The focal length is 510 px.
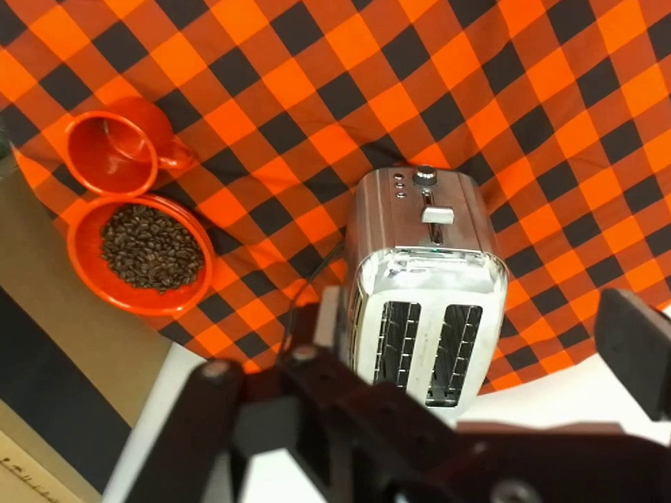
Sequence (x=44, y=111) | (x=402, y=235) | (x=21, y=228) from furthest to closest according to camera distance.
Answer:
(x=21, y=228) → (x=44, y=111) → (x=402, y=235)

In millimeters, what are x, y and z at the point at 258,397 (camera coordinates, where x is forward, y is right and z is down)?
(112, -16, 31)

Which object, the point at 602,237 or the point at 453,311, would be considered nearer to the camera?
the point at 453,311

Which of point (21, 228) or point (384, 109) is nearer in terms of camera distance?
point (384, 109)

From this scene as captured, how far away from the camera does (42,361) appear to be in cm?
98.0

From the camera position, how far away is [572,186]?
62.3cm

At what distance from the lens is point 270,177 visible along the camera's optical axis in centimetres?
63.1

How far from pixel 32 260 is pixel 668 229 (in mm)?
1090

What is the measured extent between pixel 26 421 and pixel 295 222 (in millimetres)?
623

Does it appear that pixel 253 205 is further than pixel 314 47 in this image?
Yes

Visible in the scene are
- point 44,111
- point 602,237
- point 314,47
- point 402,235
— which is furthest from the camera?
point 602,237

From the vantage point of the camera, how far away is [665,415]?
122mm

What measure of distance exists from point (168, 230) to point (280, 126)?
18.4 cm

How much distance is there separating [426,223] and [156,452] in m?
0.444

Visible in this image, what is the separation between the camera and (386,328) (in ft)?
1.686

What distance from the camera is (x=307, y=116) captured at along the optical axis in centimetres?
58.7

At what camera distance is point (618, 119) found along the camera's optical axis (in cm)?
57.3

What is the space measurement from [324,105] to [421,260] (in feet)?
0.718

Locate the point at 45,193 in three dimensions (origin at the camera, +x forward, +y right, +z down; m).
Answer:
(0.658, -0.355, -0.072)

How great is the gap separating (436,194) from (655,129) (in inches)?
10.99

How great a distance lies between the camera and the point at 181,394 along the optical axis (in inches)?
4.18

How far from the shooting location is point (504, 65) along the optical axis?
54.6 centimetres

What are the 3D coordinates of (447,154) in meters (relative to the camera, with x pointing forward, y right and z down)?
(0.606, 0.135, -0.116)
